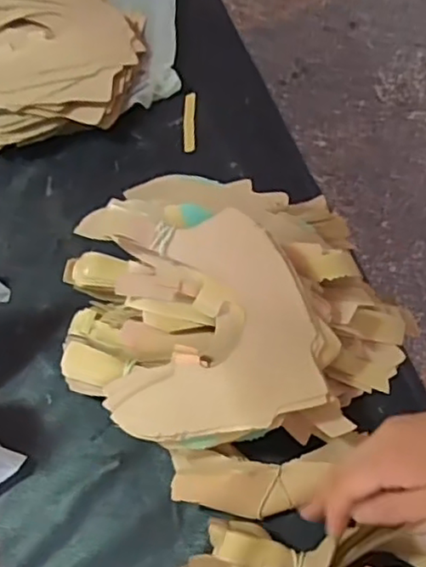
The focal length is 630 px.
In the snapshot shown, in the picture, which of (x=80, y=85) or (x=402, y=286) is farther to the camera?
(x=402, y=286)

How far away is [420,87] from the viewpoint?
1614 millimetres

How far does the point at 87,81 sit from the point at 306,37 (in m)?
1.24

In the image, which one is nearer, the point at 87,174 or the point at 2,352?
the point at 2,352

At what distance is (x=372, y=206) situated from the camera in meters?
1.46

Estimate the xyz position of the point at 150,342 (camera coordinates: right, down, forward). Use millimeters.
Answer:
(-48, 46, 494)

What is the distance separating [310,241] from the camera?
502 millimetres

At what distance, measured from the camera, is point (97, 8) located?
2.397 ft

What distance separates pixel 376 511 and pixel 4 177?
0.49 m

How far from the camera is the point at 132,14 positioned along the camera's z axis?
0.74 m

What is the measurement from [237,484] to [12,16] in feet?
1.83

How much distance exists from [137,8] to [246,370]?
47.8 centimetres

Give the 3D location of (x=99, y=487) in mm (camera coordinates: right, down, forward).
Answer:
(-88, 161, 498)

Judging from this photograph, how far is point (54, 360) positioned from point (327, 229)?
0.26m

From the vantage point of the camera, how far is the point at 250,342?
1.515 feet

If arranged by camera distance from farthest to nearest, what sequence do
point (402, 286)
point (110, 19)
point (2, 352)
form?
1. point (402, 286)
2. point (110, 19)
3. point (2, 352)

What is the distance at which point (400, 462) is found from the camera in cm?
36.5

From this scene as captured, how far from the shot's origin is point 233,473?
462 millimetres

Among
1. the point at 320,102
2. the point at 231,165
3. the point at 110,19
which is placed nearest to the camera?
the point at 231,165

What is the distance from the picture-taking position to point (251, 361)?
458 mm

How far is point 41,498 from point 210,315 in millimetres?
198

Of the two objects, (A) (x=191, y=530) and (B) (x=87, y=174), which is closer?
(A) (x=191, y=530)

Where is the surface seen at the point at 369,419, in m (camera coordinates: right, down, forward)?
(0.123, 0.107, 0.481)
